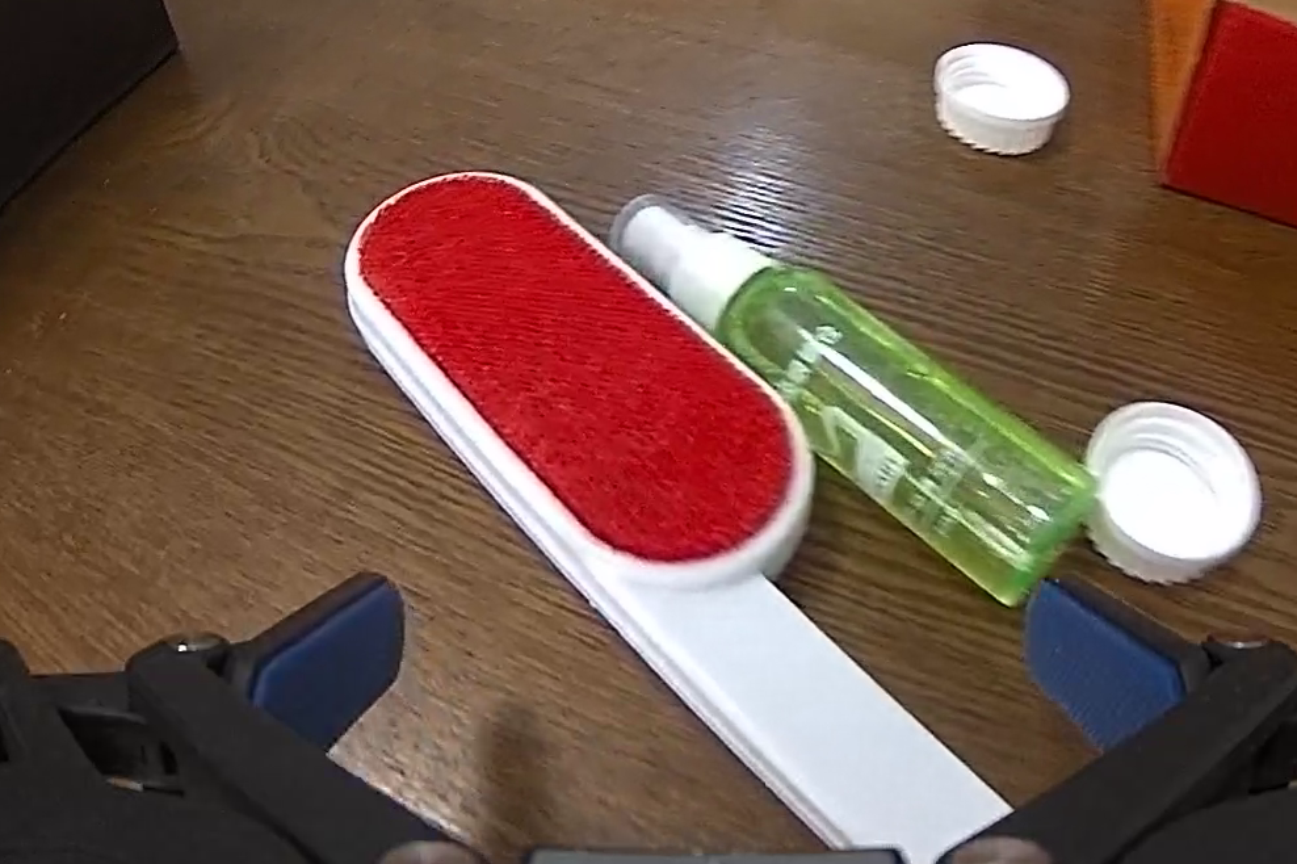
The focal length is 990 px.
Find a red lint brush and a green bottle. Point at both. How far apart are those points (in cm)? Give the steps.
Red lint brush: pixel (646, 462), depth: about 18.7 cm
Green bottle: pixel (953, 462), depth: about 19.0 cm
Difference across the image: about 6.0 cm
Depth difference = 19.0 - 18.7 = 0.3 cm
Total distance = sqrt(difference across the image^2 + depth difference^2) = sqrt(6.0^2 + 0.3^2) = 6.0 cm
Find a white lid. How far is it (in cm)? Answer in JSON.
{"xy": [1179, 504], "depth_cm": 19.9}
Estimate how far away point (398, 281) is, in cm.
21.5
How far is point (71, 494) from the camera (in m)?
0.21
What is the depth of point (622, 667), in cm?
18.8
